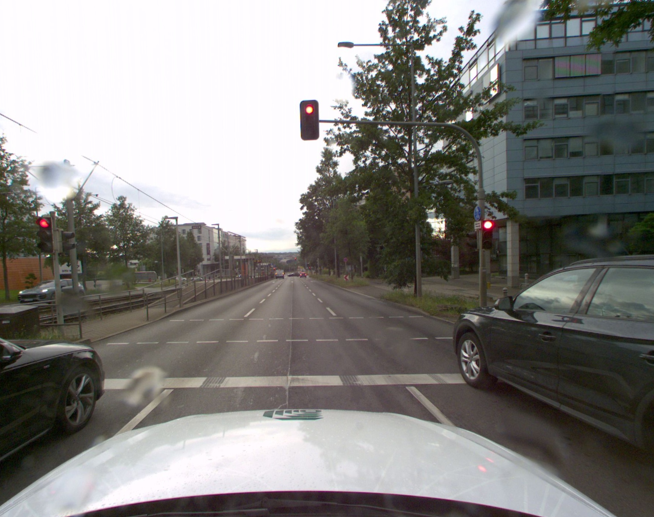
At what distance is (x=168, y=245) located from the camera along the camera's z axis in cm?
7093

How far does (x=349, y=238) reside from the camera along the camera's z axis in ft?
122

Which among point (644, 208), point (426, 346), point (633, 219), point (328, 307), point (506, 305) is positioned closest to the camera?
point (506, 305)

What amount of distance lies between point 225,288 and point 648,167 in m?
37.0

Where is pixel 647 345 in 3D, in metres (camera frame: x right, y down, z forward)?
(2.13, 0.59, 2.65)

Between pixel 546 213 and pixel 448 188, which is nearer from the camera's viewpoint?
pixel 448 188

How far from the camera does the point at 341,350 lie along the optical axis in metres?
7.20

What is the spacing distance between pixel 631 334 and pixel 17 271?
5847 centimetres

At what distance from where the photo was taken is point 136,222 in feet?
172

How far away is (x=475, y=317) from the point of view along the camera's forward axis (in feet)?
15.7

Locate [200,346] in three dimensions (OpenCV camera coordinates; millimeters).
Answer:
(-2753, 1868, 7327)

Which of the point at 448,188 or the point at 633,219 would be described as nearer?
the point at 448,188

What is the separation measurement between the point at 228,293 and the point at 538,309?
24.5 meters

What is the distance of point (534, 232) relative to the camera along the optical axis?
4154cm

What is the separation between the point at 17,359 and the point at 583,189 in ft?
142

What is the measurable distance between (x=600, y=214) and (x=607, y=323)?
126 ft

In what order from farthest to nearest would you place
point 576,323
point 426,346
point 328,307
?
point 328,307 > point 426,346 > point 576,323

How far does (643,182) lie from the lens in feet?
118

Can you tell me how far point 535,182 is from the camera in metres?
33.5

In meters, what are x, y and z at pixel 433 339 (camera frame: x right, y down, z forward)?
(2.33, 1.81, 8.27)

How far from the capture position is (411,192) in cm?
1650

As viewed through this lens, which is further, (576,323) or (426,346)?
(426,346)

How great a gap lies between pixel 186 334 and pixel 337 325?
4.27 meters
